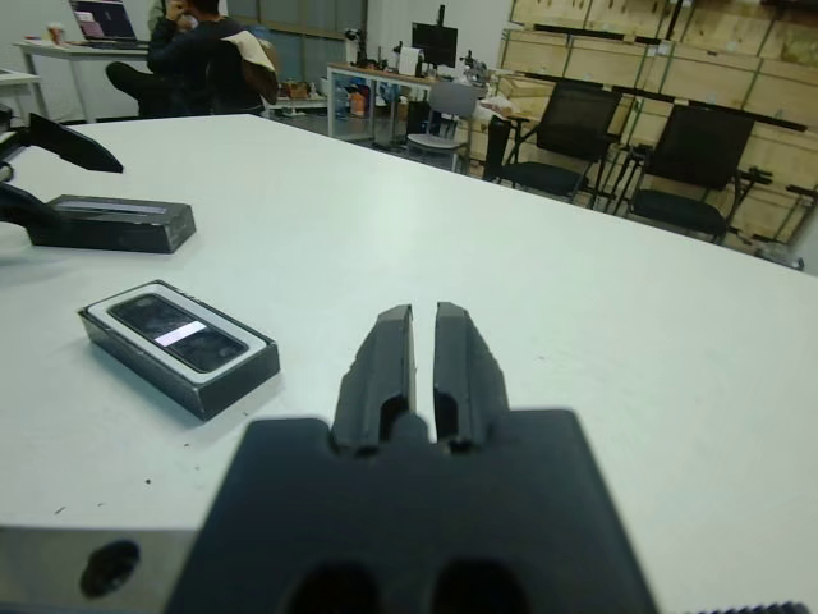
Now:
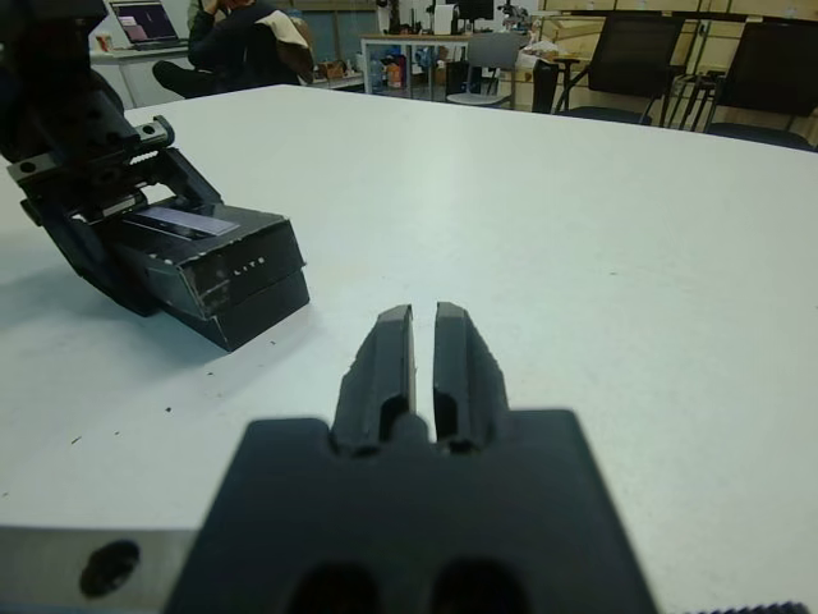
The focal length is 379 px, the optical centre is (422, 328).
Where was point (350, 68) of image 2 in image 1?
[314, 91]
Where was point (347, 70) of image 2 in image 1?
[310, 93]
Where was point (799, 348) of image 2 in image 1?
[679, 434]
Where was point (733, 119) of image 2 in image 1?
[658, 187]
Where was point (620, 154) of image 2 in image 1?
[556, 233]
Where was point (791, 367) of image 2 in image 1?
[672, 451]
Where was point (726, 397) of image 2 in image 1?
[621, 476]
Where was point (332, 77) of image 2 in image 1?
[296, 97]
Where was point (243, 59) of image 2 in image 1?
[205, 72]
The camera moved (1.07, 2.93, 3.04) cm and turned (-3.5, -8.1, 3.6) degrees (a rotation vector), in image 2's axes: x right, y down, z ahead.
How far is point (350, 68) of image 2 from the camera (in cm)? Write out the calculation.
In image 1: (314, 91)
Lens distortion: small
With the camera's turn undone = (314, 91) rotated by (3.5, 8.1, -3.6) degrees = (352, 72)
Shift in y = 72 - 68 = 4 px, too small to triangulate
Depth by eye ≈ 386.4 cm
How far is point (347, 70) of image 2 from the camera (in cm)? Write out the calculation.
In image 1: (310, 93)
Lens distortion: small
With the camera's turn undone = (310, 93) rotated by (3.5, 8.1, -3.6) degrees = (348, 75)
Shift in y = 75 - 70 = 5 px, too small to triangulate
Depth by eye ≈ 371.9 cm
